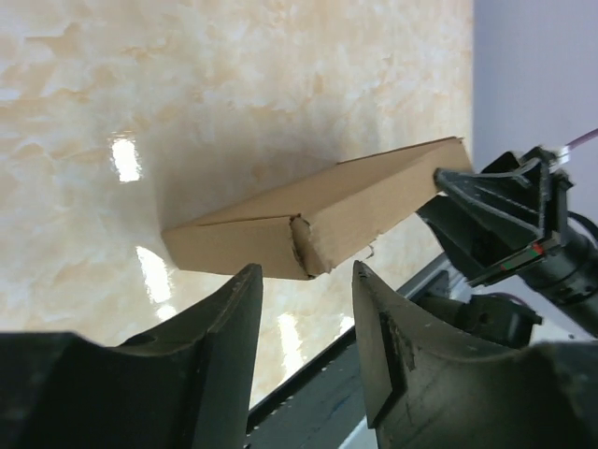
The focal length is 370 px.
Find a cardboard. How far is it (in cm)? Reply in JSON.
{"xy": [304, 226], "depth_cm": 16.5}
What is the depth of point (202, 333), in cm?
7.8
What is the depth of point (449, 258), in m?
0.289
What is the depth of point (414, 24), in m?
0.471
